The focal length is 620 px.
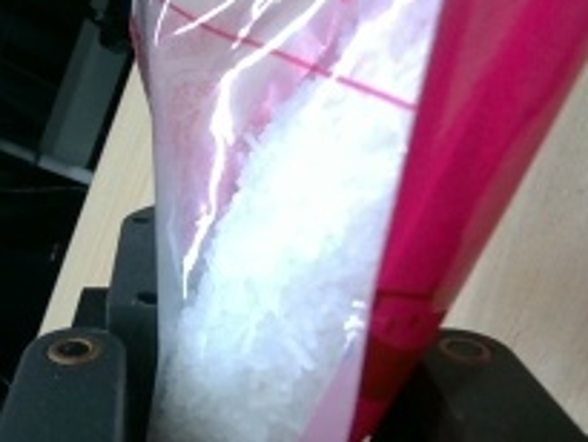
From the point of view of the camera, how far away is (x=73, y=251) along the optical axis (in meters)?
0.520

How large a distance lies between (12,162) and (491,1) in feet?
5.737

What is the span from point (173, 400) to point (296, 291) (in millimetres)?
23

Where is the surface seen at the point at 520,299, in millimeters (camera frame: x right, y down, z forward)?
(68, 25, 203)

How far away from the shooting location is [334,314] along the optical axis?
0.202 ft

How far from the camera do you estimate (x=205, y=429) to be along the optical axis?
0.232 ft

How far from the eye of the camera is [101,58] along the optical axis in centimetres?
165.0

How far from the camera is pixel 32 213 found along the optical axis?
5.738ft

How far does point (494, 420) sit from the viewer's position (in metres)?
0.067

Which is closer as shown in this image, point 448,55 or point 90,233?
point 448,55

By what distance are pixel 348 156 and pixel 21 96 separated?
1902 millimetres

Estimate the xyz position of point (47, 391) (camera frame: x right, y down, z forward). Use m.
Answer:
(-0.027, 0.019, 0.065)

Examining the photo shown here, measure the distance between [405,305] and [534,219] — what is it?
0.529 feet

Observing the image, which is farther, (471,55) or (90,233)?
(90,233)

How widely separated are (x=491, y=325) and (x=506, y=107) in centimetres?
16.3

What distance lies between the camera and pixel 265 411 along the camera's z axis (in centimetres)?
6.7

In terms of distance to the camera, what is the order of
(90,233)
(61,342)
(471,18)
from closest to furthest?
1. (471,18)
2. (61,342)
3. (90,233)

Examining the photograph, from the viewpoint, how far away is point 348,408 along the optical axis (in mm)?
63

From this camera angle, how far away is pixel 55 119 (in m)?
1.667

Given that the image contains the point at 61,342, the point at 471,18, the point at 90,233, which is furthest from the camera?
the point at 90,233

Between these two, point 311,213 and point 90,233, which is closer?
point 311,213

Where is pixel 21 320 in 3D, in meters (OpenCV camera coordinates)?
(-0.761, 0.276, 1.635)

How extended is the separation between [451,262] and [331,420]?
0.065 feet
